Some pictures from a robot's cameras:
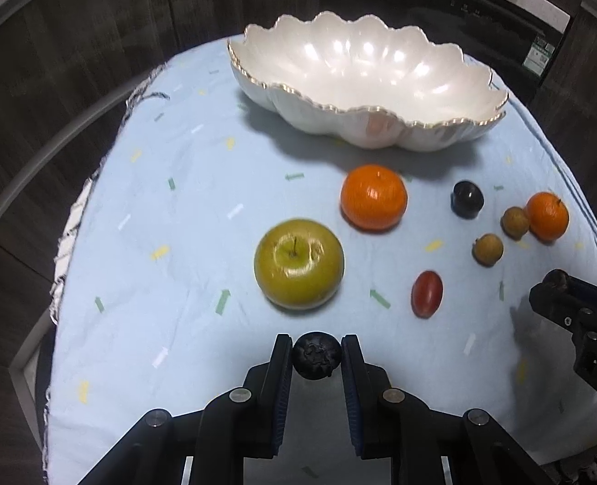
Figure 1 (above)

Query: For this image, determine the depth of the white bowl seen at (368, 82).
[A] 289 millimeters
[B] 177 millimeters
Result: A
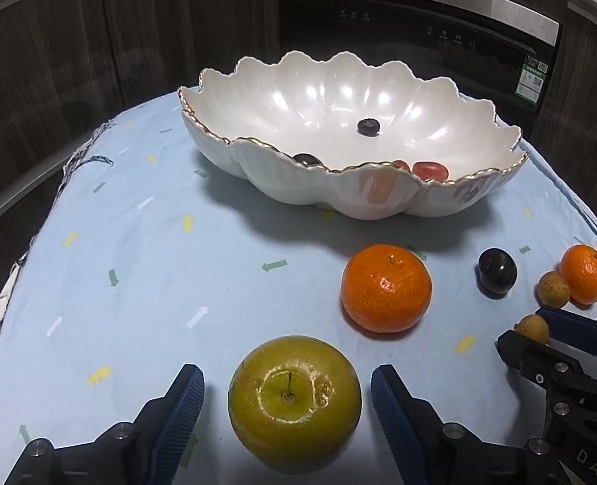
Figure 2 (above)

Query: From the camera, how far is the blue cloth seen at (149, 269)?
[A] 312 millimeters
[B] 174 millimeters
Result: B
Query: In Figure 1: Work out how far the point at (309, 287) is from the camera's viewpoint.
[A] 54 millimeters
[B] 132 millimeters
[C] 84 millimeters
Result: B
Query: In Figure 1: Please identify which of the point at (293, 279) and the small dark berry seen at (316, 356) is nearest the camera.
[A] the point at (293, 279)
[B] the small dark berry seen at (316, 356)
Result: B
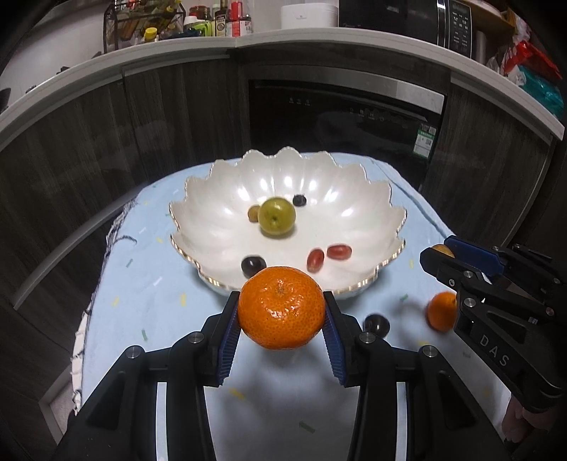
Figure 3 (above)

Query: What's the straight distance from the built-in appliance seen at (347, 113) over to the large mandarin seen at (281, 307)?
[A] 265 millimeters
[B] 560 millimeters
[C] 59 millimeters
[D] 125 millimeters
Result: B
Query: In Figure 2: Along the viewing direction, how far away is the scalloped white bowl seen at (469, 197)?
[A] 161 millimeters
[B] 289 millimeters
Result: A
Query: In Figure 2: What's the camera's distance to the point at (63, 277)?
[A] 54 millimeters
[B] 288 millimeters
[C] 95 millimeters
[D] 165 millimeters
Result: D
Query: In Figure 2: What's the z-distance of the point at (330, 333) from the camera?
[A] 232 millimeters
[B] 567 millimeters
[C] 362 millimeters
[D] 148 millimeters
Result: D
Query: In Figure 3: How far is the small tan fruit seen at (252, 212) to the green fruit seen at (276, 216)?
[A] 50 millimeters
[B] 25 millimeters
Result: A
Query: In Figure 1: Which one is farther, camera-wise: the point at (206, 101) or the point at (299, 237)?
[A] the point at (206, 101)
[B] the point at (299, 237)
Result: A
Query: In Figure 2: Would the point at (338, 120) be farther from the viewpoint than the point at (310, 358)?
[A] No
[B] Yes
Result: B
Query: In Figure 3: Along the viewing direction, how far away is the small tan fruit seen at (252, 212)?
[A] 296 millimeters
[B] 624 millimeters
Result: A
